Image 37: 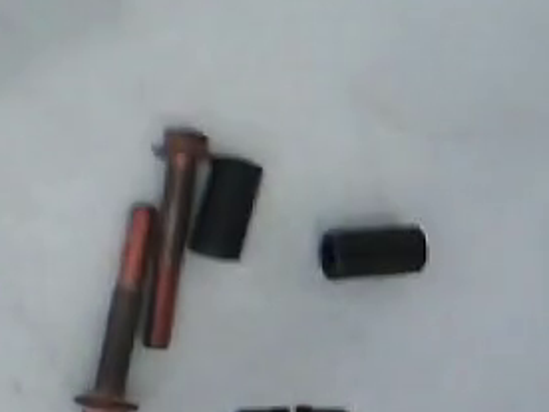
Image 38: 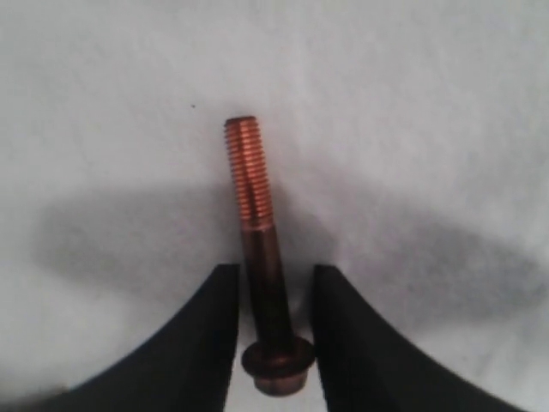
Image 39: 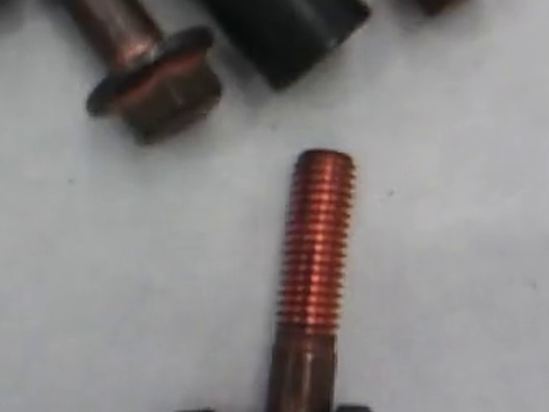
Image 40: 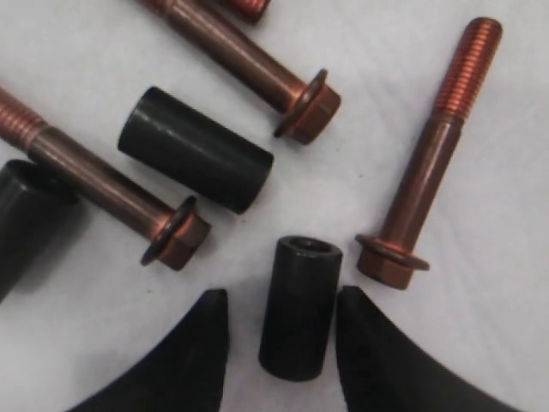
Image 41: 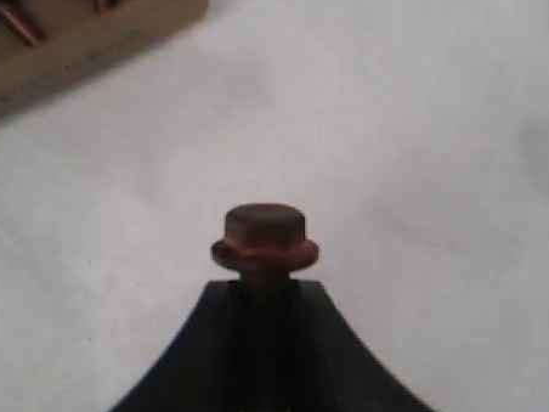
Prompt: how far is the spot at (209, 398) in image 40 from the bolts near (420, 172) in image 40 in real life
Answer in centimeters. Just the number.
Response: 7.4

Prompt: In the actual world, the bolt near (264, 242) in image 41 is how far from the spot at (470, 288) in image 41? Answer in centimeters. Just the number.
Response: 25.6

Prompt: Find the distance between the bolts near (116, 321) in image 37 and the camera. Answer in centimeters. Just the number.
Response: 30.4

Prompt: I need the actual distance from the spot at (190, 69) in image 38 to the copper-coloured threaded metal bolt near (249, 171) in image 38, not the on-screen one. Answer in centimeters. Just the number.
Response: 3.5

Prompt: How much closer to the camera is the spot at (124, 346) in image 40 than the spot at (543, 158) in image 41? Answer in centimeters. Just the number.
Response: 23.3

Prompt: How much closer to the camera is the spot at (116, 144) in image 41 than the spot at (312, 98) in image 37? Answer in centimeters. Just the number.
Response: 4.5

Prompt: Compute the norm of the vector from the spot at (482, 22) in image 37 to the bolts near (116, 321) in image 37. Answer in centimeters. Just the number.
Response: 17.3

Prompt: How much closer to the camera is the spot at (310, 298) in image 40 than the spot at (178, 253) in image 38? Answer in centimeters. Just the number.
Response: 2.4

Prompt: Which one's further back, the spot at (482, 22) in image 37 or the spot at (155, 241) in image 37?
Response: spot at (482, 22) in image 37

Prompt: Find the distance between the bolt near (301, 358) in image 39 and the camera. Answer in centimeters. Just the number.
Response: 11.6

